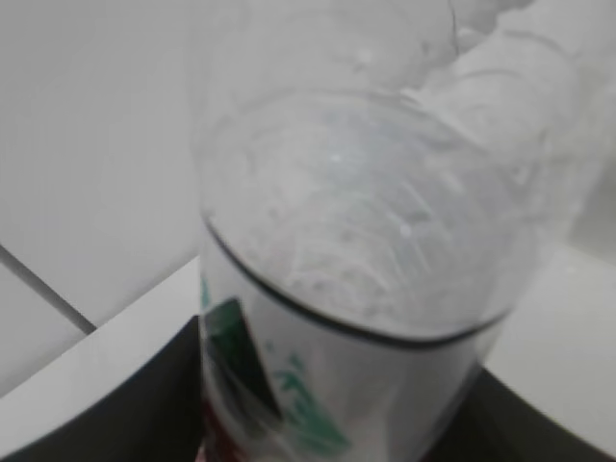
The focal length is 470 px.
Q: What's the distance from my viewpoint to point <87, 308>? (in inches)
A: Around 14.2in
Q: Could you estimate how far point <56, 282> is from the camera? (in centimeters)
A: Around 33.9cm
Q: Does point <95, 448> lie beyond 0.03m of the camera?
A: Yes
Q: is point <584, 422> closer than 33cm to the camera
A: Yes
